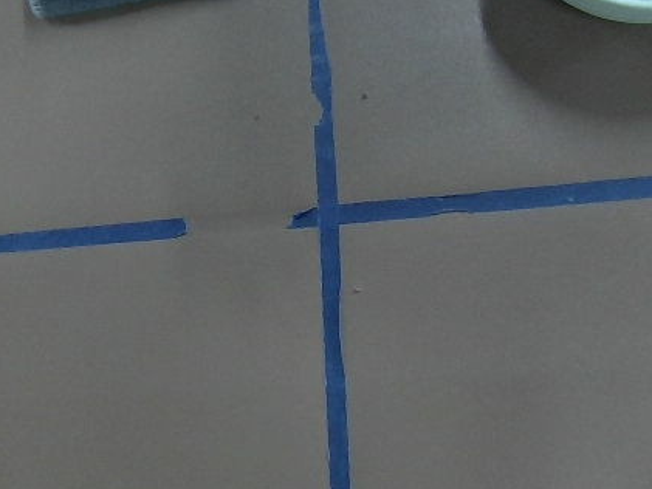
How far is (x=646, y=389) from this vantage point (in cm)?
30.9

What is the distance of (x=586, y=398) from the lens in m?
0.314

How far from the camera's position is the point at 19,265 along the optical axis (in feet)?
1.233

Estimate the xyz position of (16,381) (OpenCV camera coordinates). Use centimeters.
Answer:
(-15.6, 6.9, 36.8)

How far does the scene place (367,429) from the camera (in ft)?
1.085

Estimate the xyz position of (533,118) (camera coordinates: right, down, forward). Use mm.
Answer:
(98, -60, 335)

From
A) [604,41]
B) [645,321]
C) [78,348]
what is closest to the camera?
[645,321]

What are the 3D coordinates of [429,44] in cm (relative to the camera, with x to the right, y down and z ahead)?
(5.1, -9.8, 34.9)

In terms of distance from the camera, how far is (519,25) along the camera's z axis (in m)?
0.342

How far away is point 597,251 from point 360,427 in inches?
5.35

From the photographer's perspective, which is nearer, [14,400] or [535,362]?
[535,362]

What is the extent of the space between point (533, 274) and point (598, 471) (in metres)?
0.091

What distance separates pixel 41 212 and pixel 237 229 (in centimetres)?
10.6

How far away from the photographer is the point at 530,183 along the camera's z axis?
1.086ft

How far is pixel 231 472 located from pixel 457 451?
0.107 metres

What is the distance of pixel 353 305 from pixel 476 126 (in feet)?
0.340

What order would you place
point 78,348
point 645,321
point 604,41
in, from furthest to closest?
1. point 78,348
2. point 604,41
3. point 645,321

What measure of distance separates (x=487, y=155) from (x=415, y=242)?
53 mm

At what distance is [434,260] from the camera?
0.335 metres

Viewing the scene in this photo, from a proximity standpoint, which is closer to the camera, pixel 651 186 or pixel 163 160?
pixel 651 186

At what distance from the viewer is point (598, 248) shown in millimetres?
321

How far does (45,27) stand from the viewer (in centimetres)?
39.2
